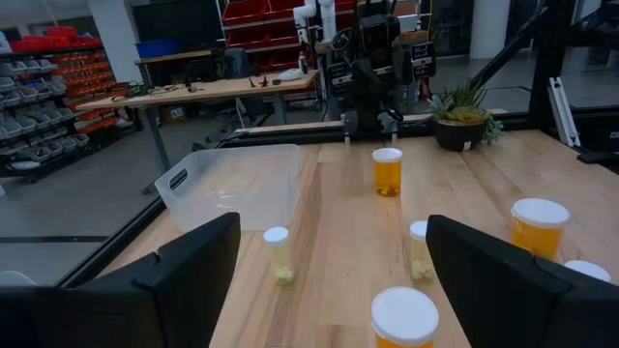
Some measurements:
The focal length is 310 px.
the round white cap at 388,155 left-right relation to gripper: Right.
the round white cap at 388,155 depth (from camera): 471mm.
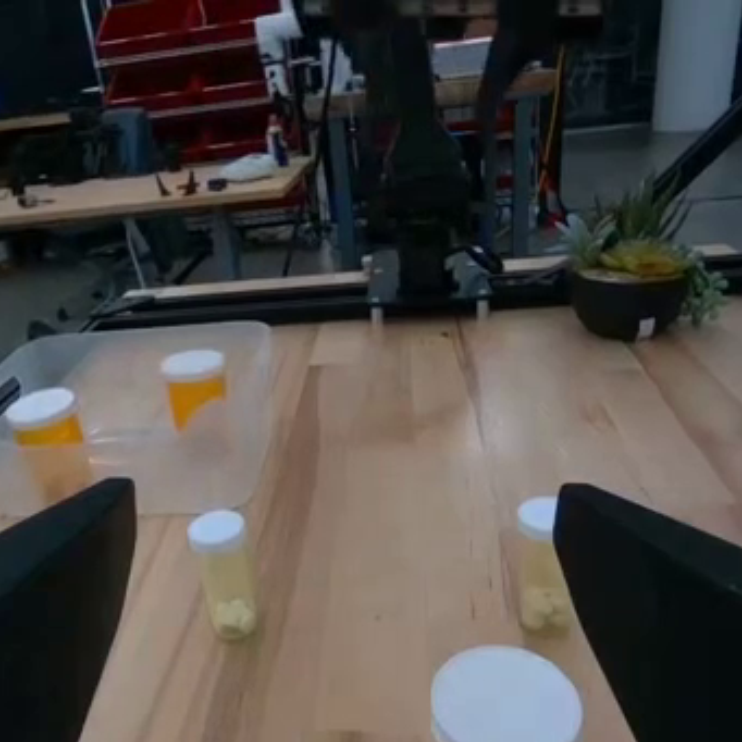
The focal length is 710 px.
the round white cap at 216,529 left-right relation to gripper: Left.
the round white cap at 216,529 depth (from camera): 328mm.
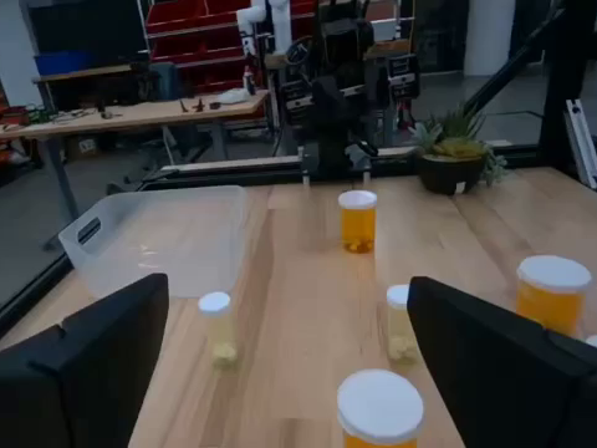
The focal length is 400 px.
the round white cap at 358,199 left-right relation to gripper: Right.
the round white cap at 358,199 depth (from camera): 471mm.
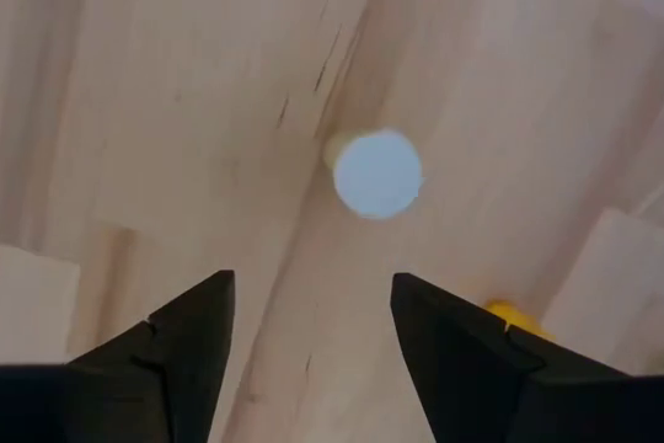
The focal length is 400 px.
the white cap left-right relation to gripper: Right.
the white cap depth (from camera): 120mm.
